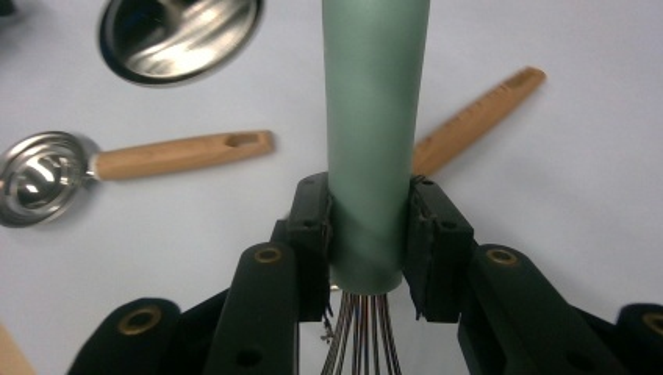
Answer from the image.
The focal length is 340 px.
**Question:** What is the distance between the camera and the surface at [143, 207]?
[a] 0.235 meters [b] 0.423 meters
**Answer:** a

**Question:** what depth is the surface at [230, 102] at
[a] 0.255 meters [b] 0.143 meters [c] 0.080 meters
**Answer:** a

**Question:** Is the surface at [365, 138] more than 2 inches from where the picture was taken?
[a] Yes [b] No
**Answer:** a

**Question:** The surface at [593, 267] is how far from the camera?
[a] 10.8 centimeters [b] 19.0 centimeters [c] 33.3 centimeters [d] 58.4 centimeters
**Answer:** b

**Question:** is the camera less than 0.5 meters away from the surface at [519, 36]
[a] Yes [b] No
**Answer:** a

